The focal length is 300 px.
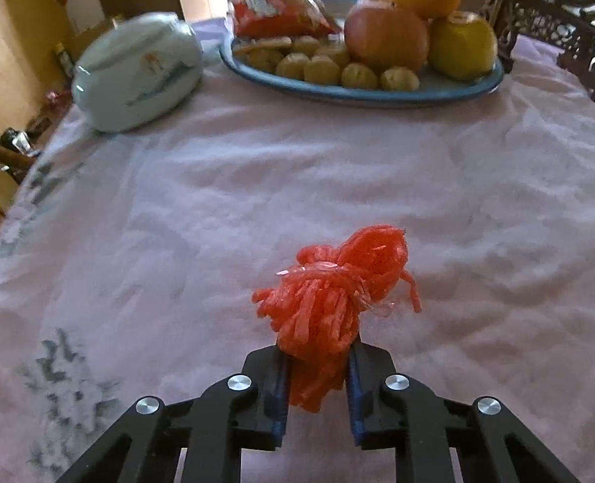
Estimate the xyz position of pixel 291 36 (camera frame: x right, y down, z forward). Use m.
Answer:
(-0.010, -0.204, 0.250)

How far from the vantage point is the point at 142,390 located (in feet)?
0.40

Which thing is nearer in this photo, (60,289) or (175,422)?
(175,422)

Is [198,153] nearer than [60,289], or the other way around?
[60,289]

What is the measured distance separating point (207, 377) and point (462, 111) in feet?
0.86

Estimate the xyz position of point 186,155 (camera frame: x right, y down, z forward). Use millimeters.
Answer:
(-81, -63, 205)

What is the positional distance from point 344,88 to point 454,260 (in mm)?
153

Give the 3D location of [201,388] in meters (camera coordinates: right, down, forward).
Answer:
(-0.045, 0.067, 0.123)

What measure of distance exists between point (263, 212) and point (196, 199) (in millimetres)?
46

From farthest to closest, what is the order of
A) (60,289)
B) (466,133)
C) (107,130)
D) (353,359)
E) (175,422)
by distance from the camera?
1. (107,130)
2. (466,133)
3. (60,289)
4. (353,359)
5. (175,422)

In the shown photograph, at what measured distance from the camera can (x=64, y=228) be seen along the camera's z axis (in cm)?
18.2

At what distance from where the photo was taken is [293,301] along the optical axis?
9.4 cm

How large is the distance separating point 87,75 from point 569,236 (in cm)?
40.1

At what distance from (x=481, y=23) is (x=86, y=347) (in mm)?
403

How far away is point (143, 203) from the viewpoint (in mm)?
185

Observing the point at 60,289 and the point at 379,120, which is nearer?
the point at 60,289

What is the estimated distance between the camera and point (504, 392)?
0.11 meters

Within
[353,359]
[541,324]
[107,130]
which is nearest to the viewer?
[353,359]

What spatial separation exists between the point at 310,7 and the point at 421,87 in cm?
16.0

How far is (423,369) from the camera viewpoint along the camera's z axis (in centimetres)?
11.9

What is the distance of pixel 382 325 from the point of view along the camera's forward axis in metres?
0.13

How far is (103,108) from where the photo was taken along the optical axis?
0.676ft

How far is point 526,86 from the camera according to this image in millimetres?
237
